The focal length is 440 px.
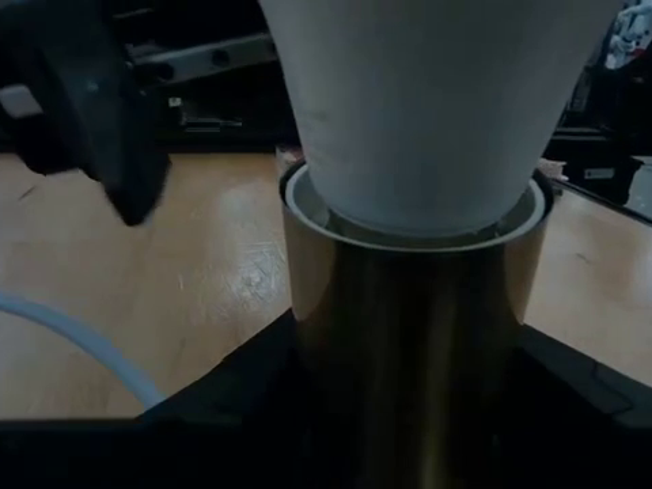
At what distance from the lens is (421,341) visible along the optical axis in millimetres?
63

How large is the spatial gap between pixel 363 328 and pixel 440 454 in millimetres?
29

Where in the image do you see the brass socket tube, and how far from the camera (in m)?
[413,353], 0.064 m

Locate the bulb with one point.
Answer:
[419, 95]

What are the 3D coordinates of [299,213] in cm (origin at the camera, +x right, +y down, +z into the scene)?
(-0.4, -0.4, 6.3)

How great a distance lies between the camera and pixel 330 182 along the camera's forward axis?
6.2cm

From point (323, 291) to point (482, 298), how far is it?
0.023m

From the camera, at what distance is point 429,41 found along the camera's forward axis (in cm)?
4.6

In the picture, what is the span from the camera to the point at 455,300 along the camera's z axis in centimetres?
6.0

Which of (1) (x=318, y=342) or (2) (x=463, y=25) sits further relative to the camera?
(1) (x=318, y=342)

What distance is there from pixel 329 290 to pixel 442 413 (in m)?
0.028

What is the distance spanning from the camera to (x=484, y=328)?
0.064 meters

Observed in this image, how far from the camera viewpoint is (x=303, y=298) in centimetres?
7.0

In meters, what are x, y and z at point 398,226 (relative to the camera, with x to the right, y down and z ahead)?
(0.010, -0.003, 0.061)

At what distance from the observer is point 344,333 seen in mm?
66

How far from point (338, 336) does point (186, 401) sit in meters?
0.023

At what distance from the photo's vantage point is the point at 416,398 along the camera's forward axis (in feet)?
0.222

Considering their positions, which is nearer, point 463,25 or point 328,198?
point 463,25

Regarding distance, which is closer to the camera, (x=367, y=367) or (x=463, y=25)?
(x=463, y=25)
